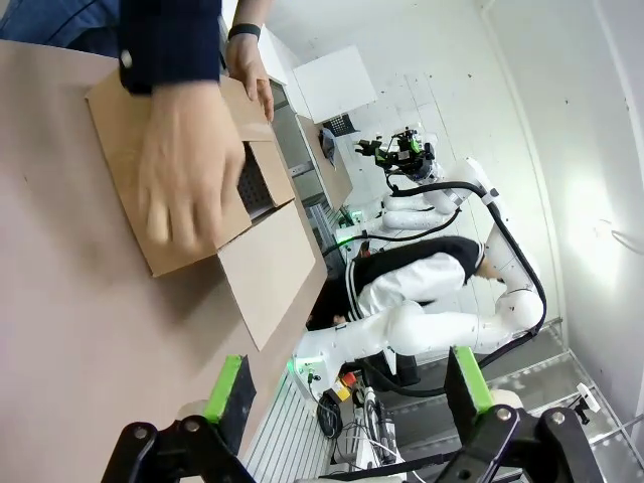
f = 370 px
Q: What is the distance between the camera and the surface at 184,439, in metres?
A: Roughly 0.10 m.
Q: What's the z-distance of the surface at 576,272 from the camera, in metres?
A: Roughly 2.99 m.
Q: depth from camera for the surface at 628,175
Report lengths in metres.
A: Roughly 1.78 m.
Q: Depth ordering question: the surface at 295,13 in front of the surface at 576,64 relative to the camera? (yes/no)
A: No.
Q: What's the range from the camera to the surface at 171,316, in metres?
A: Roughly 0.42 m.
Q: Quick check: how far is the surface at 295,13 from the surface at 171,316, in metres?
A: Roughly 2.60 m.
